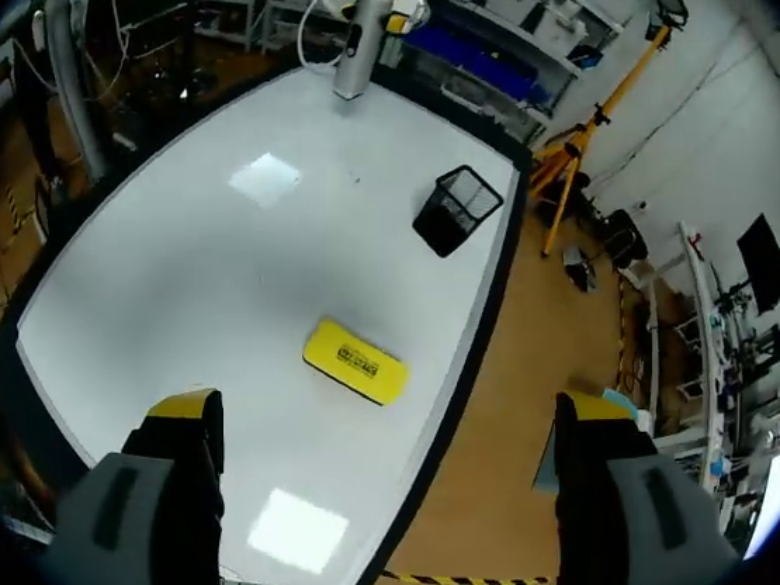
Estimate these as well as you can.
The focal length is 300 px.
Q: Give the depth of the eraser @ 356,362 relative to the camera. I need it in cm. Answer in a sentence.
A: The range from the camera to the eraser @ 356,362 is 29.7 centimeters.
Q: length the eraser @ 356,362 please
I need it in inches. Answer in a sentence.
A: Physically, the eraser @ 356,362 is about 4.5 inches in length.
